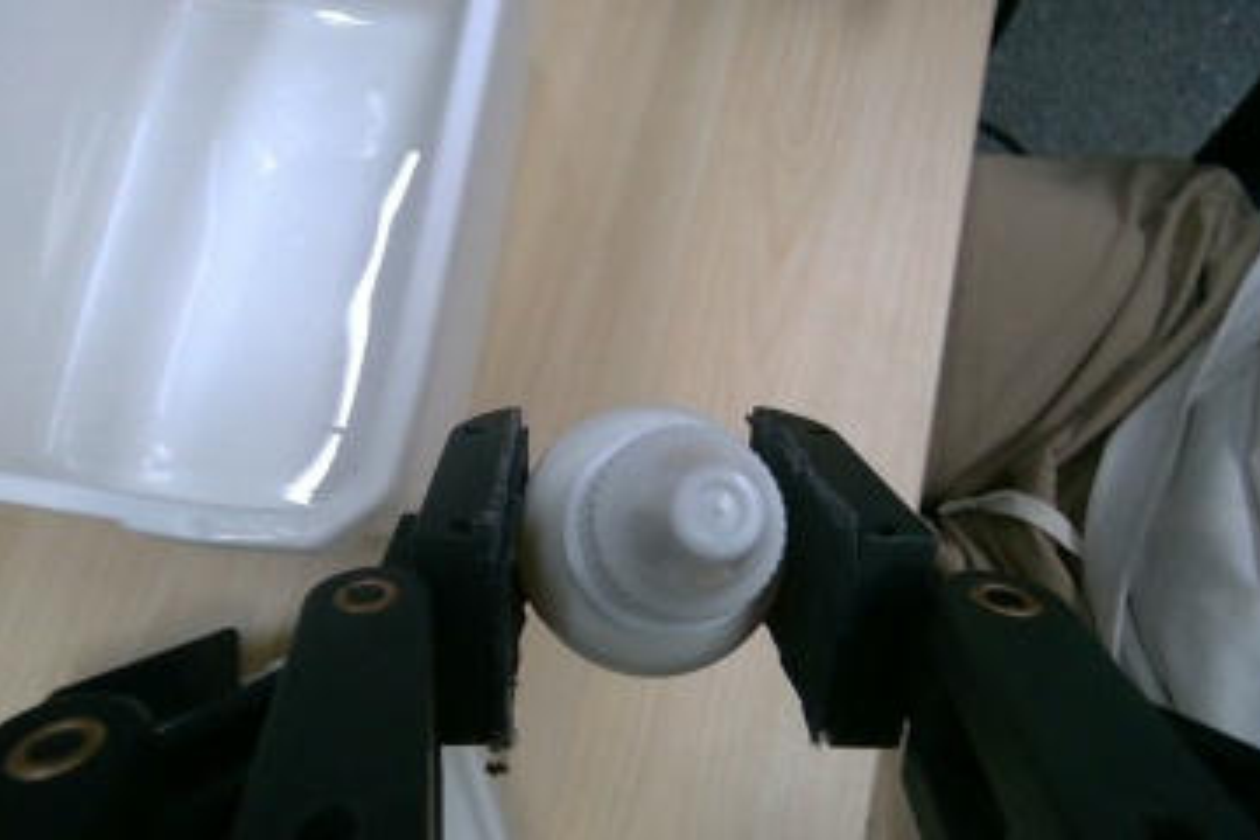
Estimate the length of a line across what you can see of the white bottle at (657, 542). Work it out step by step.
True size ≈ 2.9 cm
Edge pixels: (526, 542), (785, 542)
Apparent size = 785 - 526 = 259 px
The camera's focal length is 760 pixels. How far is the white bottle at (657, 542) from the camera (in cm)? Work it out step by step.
Distance from the camera = focal length · true size / apparent size = 760 · 2.9 / 259 = 8.5 cm
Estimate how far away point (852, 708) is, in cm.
7.8
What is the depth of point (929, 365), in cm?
29.1
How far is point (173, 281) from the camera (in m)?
0.298
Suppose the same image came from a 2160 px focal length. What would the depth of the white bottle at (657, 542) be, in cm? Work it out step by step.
Distance from the camera = focal length · true size / apparent size = 2160 · 2.9 / 259 = 24.2 cm
